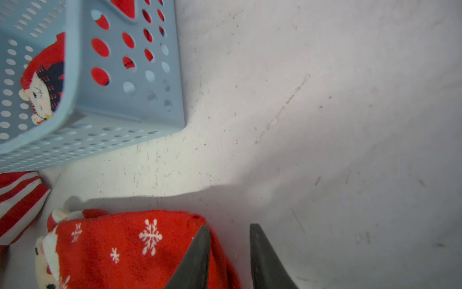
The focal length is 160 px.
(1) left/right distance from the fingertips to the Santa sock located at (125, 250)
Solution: Left: 8.4 cm.
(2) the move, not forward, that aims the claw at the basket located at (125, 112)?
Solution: Left: 5.7 cm, up: 6.1 cm.
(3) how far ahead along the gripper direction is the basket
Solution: Roughly 2.3 cm.
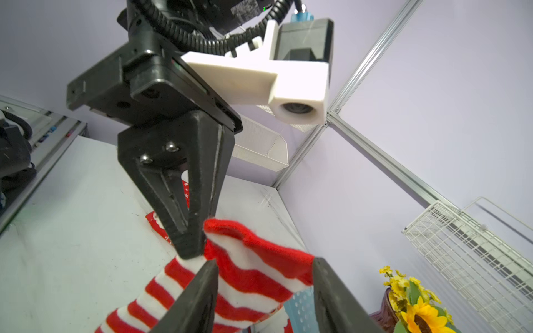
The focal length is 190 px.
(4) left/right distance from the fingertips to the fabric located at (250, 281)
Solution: Left: 0.7 cm.
